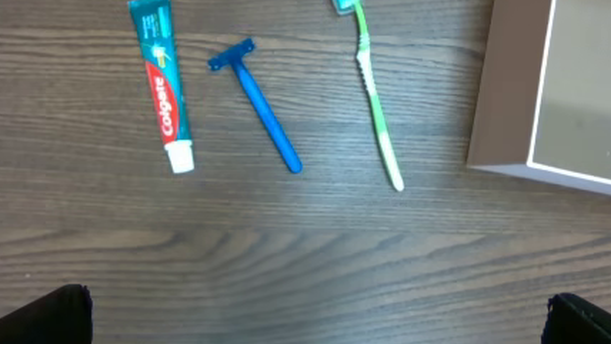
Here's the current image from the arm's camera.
**If someone accidentally deleted half the image and the Colgate toothpaste tube survived, which half went, left or right?**
right

**If the Colgate toothpaste tube were slid sideways to the farther side edge of the photo, which edge would it reach, left or right?**
right

